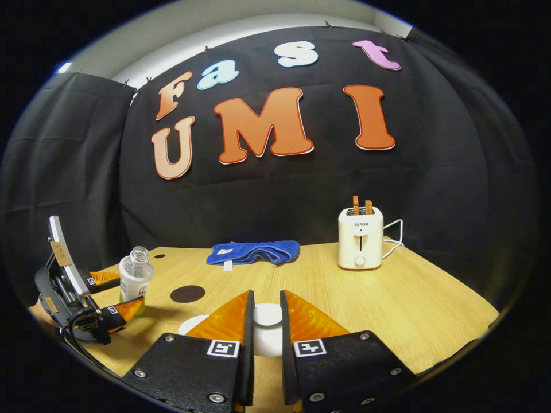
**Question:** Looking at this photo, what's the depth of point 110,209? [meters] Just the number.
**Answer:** 0.748

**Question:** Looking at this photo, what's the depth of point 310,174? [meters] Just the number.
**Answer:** 0.598

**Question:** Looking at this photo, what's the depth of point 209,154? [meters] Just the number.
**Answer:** 0.672

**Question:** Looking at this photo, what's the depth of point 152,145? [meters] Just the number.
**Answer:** 0.756

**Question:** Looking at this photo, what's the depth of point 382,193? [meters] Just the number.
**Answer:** 0.541

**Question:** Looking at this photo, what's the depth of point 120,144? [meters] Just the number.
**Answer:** 0.833

